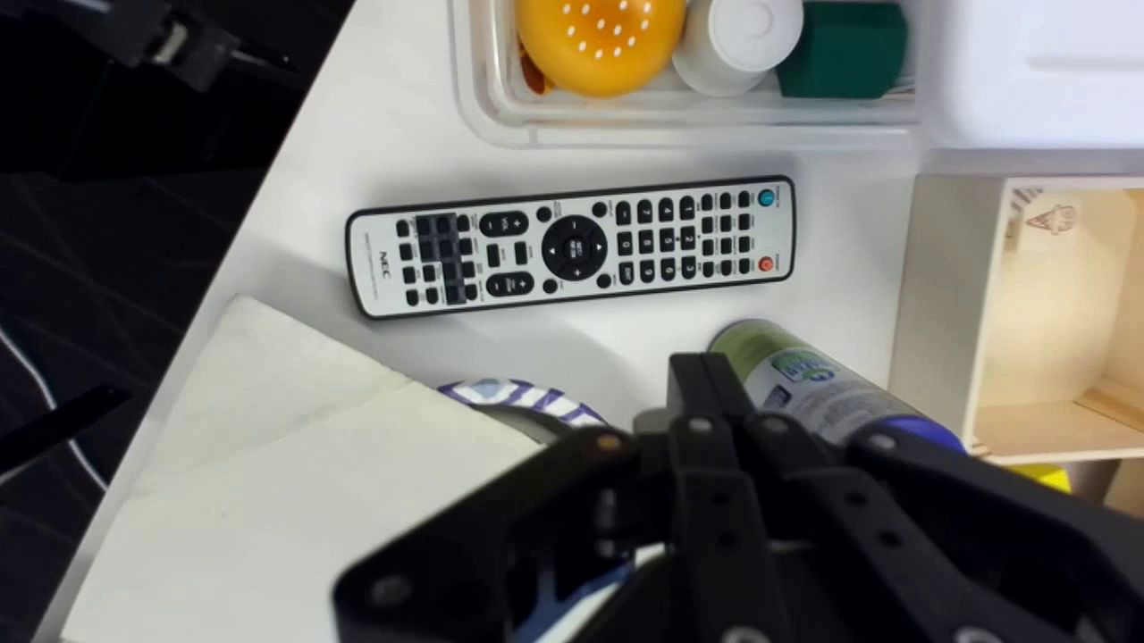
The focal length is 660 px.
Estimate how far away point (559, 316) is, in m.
0.330
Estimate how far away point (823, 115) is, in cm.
32.2
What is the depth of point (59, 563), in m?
1.024
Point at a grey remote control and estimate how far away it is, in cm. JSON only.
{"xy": [546, 248], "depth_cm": 30.7}
